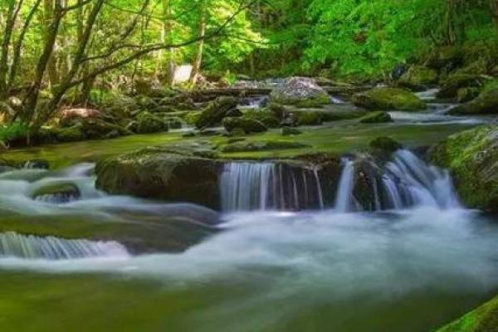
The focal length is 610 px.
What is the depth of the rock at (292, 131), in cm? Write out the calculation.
Opposite edges: (280, 131), (301, 131)
Real size ≈ 38.1 cm
Apparent size = 301 - 280 = 21 px
Distance from the camera = focal length * real size / apparent size = 610 * 38.1 / 21 = 1106.7 cm
